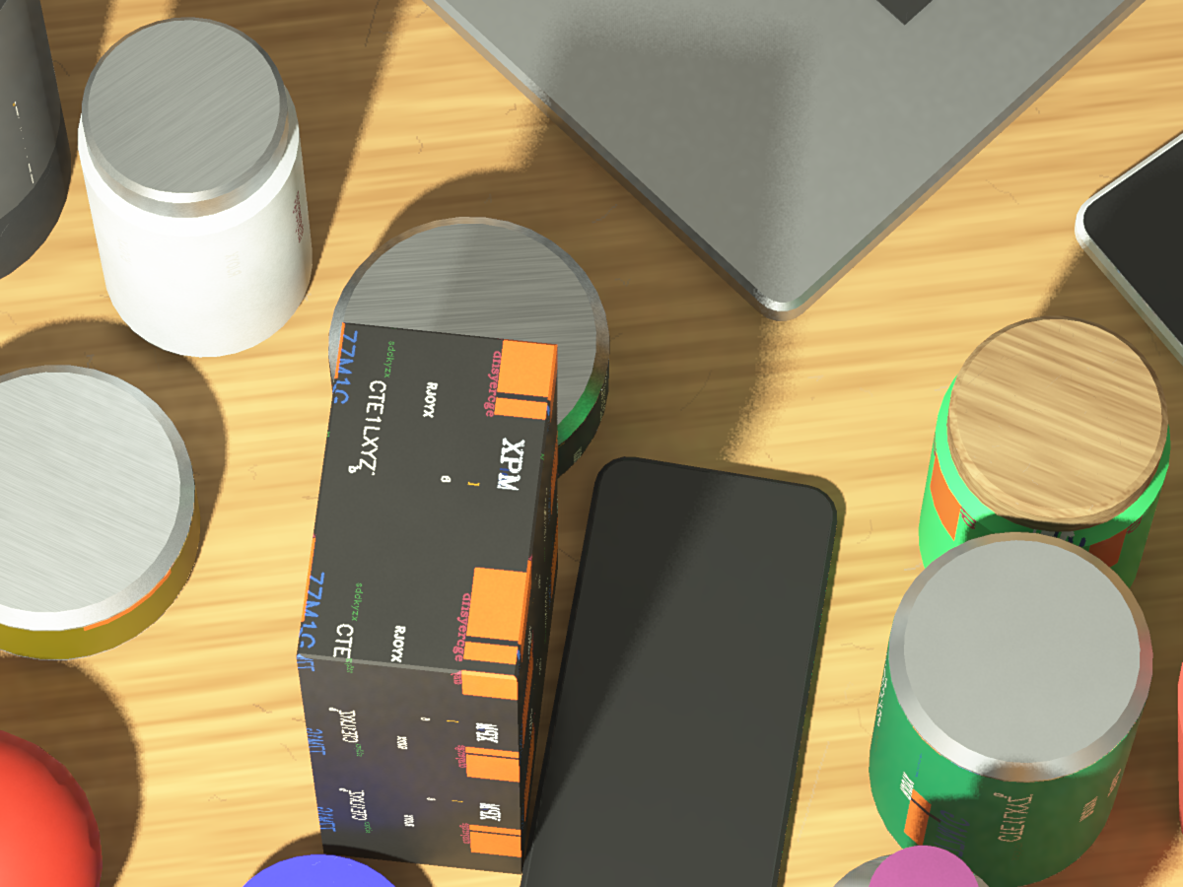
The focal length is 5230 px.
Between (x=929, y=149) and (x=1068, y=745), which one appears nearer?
(x=1068, y=745)

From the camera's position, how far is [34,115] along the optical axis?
155.6 cm

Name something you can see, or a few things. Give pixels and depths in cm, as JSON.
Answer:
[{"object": "can", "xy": [1009, 706], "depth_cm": 145.3}, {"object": "jar", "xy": [1049, 443], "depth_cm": 148.8}]

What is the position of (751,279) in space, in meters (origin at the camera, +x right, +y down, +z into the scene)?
(0.049, -0.050, 1.608)

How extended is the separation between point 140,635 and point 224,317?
0.325ft

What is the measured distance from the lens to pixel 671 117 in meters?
1.63

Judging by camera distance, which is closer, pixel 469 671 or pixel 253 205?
pixel 469 671

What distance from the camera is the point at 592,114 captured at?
5.343 feet

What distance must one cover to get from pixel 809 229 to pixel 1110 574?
0.19m

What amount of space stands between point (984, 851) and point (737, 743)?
0.289 feet

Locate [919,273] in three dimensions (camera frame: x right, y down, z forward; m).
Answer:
(0.102, -0.053, 1.622)

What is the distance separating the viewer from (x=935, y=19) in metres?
1.64

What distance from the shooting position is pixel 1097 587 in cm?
146.6

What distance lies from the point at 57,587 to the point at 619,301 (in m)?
0.20

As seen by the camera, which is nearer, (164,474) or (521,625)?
(521,625)

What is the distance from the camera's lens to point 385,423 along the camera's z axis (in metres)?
1.41

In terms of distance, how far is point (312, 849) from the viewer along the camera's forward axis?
155.2 cm

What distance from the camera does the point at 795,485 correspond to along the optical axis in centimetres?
158.7
